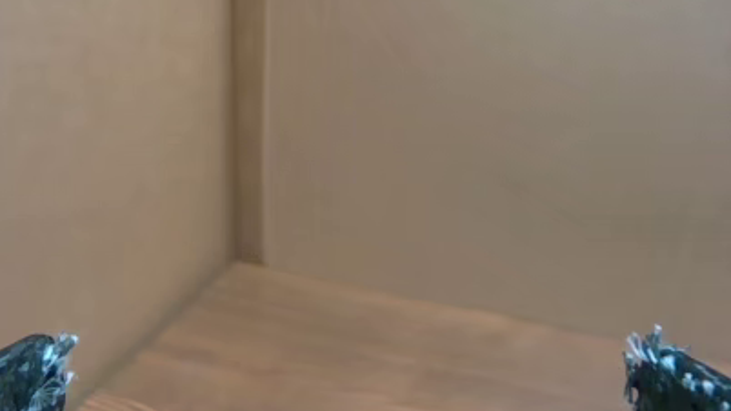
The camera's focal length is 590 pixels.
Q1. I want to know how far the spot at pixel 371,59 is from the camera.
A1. 903 millimetres.

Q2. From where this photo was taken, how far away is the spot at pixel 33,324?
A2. 688 millimetres.

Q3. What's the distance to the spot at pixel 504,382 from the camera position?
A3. 833 millimetres.

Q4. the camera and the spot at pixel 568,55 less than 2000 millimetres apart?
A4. Yep.

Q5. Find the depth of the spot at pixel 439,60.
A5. 873 millimetres.

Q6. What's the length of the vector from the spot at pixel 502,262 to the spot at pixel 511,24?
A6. 373 millimetres.

